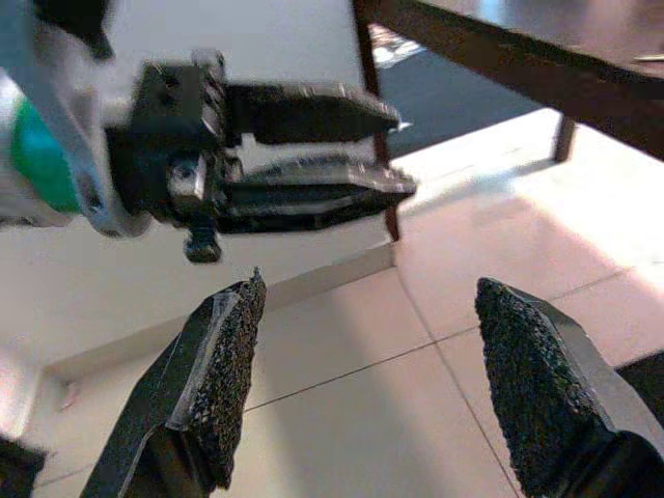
Q1. Less than 3 inches from the camera: is that where the point at column 229, row 104 is?
A1. No.

Q2. Could you check if the point at column 196, row 117 is closer to the camera than 9 inches?
A2. Yes.

Q3. what depth is the point at column 552, row 316 at
[inches]
A3. 3.4 inches.

Q4. How much depth separates the point at column 203, row 422 from the point at column 416, row 409? [inches]
A4. 30.3 inches.

Q5. Which is the more distant of the point at column 195, row 446 and the point at column 632, row 258?
A5. The point at column 632, row 258.

Q6. Please determine how far apart the point at column 632, row 258 and the point at column 552, row 316 are. [inches]
A6. 43.6 inches.

Q7. what is distance between the point at column 195, row 446 and the point at column 196, row 117
[inches]
A7. 3.9 inches.

